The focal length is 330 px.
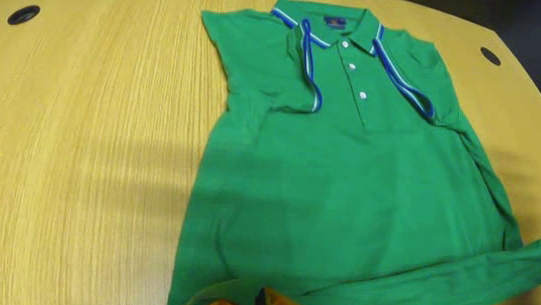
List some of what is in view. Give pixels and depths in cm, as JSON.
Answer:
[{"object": "wooden table", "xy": [39, 180], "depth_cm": 22.0}, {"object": "green shirt", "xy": [348, 191], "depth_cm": 26.8}]

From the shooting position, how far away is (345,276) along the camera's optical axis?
0.22 m

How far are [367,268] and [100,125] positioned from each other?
270mm

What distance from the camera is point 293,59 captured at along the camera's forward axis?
0.35m

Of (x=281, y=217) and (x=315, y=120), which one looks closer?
(x=281, y=217)

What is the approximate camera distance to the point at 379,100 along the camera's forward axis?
0.34 meters

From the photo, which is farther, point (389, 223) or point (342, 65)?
point (342, 65)

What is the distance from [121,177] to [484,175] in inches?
14.66

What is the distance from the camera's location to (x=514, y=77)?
468 millimetres

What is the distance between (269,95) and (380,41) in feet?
0.66

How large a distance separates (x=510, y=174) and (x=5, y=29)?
2.390 ft

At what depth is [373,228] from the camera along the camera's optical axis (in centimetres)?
25.1

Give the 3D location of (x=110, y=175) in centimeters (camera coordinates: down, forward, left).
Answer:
(2.0, 23.7, 13.1)

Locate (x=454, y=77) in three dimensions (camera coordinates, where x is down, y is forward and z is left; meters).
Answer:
(-0.128, 0.405, -0.272)

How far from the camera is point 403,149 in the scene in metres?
0.30

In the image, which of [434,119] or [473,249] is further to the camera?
[434,119]

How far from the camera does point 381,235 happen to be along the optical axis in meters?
0.25

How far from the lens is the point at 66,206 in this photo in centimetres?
21.4
